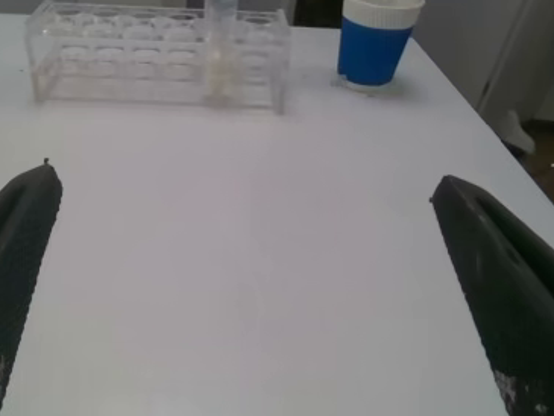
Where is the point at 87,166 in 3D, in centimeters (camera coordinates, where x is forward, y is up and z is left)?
(37.4, 3.3, 15.0)

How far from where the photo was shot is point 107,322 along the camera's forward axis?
0.264m

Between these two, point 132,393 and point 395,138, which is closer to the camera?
point 132,393

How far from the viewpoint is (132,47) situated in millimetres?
436

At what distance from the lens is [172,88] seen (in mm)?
479

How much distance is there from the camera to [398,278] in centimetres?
32.3

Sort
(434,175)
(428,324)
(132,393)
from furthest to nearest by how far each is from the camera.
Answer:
(434,175) > (428,324) > (132,393)

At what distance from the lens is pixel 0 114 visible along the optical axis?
41.8 cm

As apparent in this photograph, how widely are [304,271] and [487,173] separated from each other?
8.02 inches

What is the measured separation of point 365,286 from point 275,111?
0.223 metres

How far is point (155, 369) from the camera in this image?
24.6 centimetres

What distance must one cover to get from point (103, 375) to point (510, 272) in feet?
0.677

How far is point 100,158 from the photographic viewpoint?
0.384 metres

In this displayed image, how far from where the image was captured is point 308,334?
10.96 inches

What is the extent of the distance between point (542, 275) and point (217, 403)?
0.593 feet

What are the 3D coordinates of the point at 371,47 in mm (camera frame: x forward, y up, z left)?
(501, 157, -90)

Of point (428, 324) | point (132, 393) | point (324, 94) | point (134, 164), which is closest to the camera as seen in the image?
point (132, 393)

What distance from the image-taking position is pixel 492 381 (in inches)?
10.74

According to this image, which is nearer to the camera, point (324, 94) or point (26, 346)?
point (26, 346)

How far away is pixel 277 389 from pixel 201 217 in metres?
0.136

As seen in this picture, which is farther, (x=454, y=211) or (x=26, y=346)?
(x=26, y=346)

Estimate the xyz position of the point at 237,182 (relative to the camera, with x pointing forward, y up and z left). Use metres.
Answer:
(0.380, 0.019, 0.031)

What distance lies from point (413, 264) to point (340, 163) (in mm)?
118
